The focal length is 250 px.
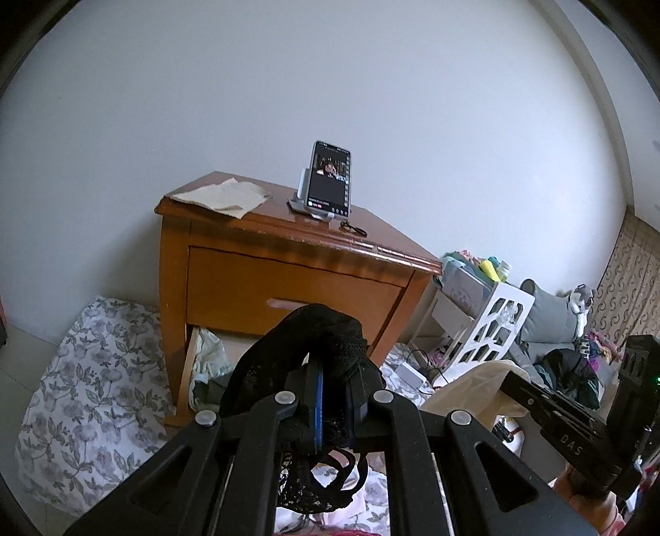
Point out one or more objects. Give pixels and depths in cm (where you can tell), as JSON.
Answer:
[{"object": "folded cloth", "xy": [222, 196]}, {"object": "black lace garment", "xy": [288, 354]}, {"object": "cream-white cloth", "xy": [473, 383], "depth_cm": 17.5}]

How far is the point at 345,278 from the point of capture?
426 millimetres

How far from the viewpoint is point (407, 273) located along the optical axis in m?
0.45

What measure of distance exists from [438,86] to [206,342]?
97.8 cm

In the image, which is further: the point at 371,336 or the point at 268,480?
the point at 371,336

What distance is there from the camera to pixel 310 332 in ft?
0.36

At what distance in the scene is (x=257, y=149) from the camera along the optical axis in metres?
0.60

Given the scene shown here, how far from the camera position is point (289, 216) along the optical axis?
35.7 centimetres

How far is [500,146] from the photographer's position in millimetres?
722

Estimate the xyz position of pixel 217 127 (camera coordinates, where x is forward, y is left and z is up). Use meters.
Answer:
(0.536, 0.298, 0.417)

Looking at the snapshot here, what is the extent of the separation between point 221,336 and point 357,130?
2.147ft

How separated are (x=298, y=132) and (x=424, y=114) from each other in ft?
1.33

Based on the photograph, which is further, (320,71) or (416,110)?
(416,110)

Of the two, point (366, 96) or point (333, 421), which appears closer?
point (333, 421)

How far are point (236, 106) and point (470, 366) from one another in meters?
1.23

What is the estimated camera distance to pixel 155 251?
0.66m

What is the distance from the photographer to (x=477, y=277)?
774mm

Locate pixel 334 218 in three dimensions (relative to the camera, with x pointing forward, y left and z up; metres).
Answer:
(0.388, -0.008, 0.102)
